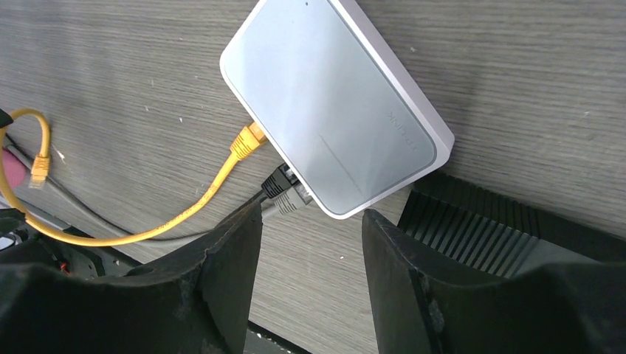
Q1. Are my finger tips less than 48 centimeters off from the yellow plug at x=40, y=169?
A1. Yep

